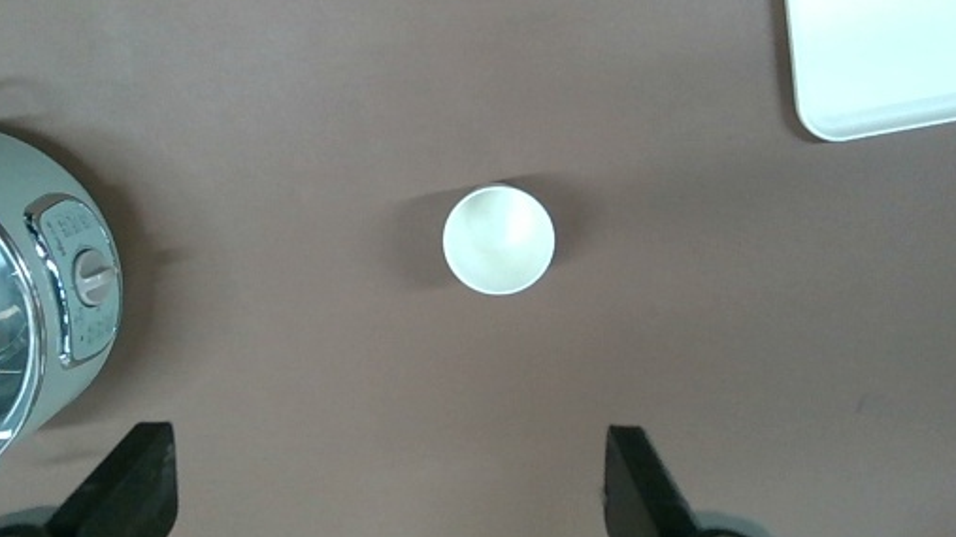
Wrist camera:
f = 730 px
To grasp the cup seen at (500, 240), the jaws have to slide right.
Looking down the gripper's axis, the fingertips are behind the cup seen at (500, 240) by 14.1in.
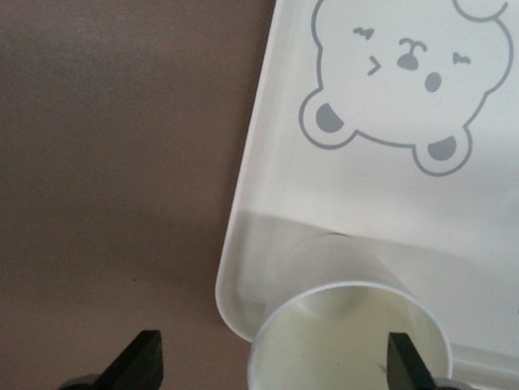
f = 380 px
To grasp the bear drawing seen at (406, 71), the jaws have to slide right.
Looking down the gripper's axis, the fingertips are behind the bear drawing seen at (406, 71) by 1.6in.
